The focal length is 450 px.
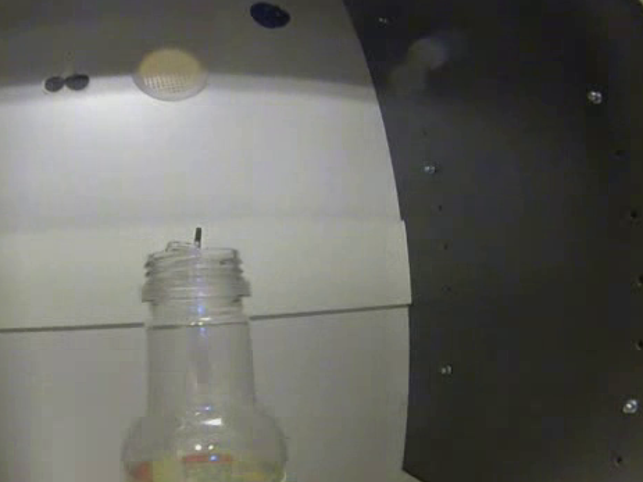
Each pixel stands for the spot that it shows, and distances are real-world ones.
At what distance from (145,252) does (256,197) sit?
93mm

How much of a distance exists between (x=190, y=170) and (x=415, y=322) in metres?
0.215

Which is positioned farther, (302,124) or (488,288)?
(302,124)

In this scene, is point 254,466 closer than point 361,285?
Yes

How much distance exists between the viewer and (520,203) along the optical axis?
23.2cm

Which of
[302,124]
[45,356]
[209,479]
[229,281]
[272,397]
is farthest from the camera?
[302,124]

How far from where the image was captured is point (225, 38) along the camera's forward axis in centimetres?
35.3

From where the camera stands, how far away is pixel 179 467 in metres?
0.116

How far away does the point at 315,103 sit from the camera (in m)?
0.364

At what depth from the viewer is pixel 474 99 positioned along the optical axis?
258mm

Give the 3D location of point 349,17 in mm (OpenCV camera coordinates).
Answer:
(47, -259, 408)

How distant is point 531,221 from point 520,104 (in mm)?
71

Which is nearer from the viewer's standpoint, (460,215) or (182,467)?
(182,467)

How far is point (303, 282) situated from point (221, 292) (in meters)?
0.177

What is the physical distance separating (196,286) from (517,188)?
185 millimetres

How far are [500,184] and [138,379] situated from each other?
0.887 ft

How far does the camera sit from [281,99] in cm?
35.4

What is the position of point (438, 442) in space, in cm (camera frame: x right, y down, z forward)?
(9.6, 15.8, 28.9)

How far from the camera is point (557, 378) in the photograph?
0.196 metres

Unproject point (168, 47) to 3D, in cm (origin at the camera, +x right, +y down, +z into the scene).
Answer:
(-11.4, -19.1, 33.2)

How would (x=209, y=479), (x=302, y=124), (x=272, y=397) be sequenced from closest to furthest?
1. (x=209, y=479)
2. (x=272, y=397)
3. (x=302, y=124)

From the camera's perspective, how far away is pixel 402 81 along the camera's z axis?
0.338 m

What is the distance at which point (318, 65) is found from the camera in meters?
0.377
